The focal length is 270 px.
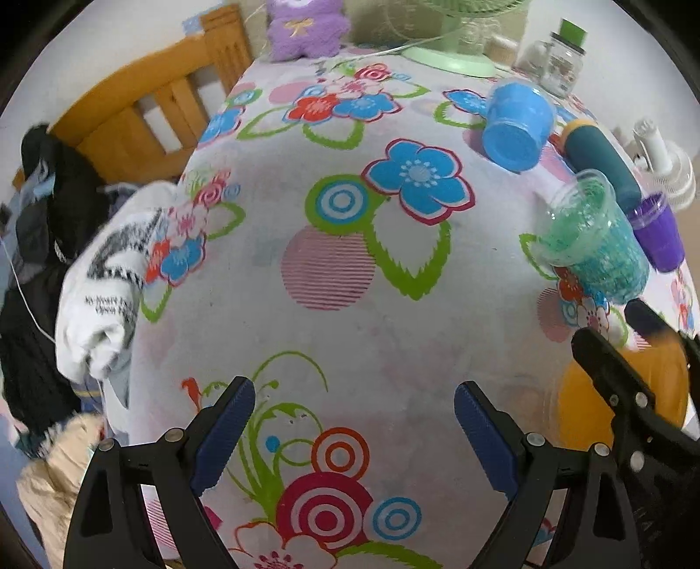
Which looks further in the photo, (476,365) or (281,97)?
(281,97)

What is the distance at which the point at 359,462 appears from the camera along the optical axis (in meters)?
0.121

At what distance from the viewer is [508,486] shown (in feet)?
0.186

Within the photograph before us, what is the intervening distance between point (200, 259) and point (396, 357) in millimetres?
146

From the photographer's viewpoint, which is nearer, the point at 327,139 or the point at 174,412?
the point at 174,412

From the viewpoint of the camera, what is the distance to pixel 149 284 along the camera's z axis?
0.528 feet

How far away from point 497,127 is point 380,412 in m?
0.222

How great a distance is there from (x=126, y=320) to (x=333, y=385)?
293 millimetres

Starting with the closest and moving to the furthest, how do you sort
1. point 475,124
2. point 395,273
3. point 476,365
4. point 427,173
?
1. point 476,365
2. point 395,273
3. point 427,173
4. point 475,124

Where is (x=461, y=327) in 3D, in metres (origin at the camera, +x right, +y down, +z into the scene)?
(0.062, 0.013, 0.144)

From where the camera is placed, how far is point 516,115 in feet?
0.478

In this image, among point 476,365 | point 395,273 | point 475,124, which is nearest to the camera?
point 476,365

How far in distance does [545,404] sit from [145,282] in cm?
28.9

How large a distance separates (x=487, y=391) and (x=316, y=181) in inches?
7.11

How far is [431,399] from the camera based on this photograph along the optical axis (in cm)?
13.1

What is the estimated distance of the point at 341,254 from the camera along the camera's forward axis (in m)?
0.162

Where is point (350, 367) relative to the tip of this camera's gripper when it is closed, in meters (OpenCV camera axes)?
(-0.001, -0.002, 0.009)

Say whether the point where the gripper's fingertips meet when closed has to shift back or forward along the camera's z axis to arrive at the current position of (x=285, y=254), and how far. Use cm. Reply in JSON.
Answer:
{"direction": "forward", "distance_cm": 3.3}

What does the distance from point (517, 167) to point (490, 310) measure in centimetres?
14.0

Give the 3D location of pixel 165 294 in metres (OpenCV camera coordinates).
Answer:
(-0.133, -0.008, 0.157)

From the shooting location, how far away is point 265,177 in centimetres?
19.0

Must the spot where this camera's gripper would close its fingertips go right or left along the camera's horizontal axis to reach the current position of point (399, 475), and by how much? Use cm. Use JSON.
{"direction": "right", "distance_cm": 2.4}

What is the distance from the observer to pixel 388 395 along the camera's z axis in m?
0.133

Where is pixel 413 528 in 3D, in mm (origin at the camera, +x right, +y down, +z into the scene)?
(33, 121, 105)

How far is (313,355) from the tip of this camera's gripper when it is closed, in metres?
0.025

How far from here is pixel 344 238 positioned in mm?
166
